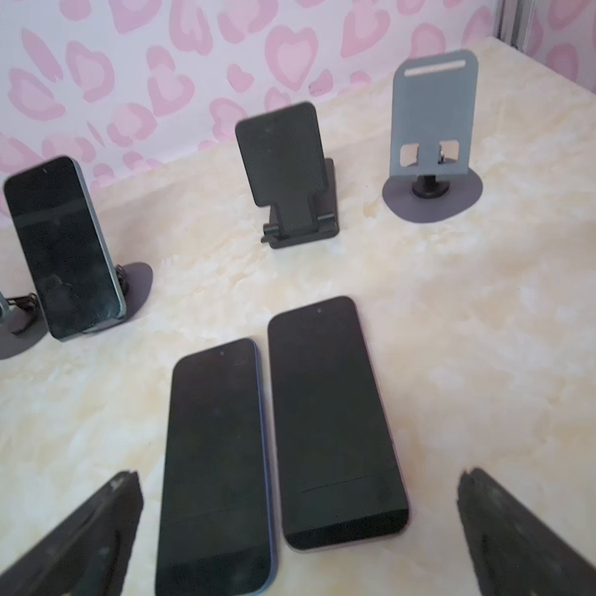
Question: For grasp planning: is the width of the grey phone stand located at x=433, y=191 less than 0.9 inches?
Answer: no

Question: In the wrist camera's frame, what's the left/right, up/down and forward/back translation from the black phone stand located at x=291, y=175 to the grey phone stand located at x=433, y=191? (Unit: inches)
Answer: right: 5.1 inches, down: 0.3 inches, forward: 0.6 inches

